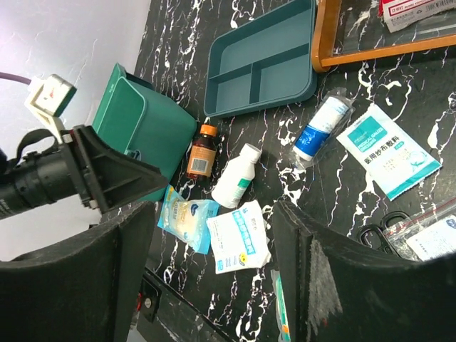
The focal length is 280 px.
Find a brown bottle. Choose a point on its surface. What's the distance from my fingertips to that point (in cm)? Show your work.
Where the fingertips would meet: pixel (213, 205), depth ≈ 14.9 cm
Brown bottle: pixel (198, 169), depth ≈ 48.5 cm
Forward = object depth - fingertip depth = 48.5 - 14.9 = 33.6 cm
Right of the fingertips ≈ -4.4 cm
Down from the fingertips ≈ -2.4 cm
Straight-line distance = sqrt(forward^2 + right^2 + down^2) = sqrt(33.6^2 + (-4.4)^2 + (-2.4)^2) = 34.0 cm
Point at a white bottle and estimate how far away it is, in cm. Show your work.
Position in the image: (238, 174)
Edges: (221, 205), (253, 147)
Span in pixels = sqrt((253 - 221)^2 + (205 - 147)^2) = 66 px
Actual span ≈ 10.1 cm
Depth = focal length * actual span / span in pixels = 280 * 10.1 / 66 = 42.8 cm
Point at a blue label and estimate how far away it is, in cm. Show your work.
Position in the image: (312, 138)
Edges: (303, 152), (317, 130)
Span in pixels = sqrt((317 - 303)^2 + (152 - 130)^2) = 26 px
Actual span ≈ 3.2 cm
Depth = focal length * actual span / span in pixels = 280 * 3.2 / 26 = 34.5 cm
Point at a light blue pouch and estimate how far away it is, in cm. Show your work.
Position in the image: (396, 162)
Edges: (357, 119), (417, 183)
Span in pixels = sqrt((417 - 357)^2 + (183 - 119)^2) = 88 px
Actual span ≈ 9.9 cm
Depth = focal length * actual span / span in pixels = 280 * 9.9 / 88 = 31.5 cm
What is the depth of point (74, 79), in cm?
74.1
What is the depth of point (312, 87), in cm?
37.9
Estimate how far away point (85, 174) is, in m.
0.303
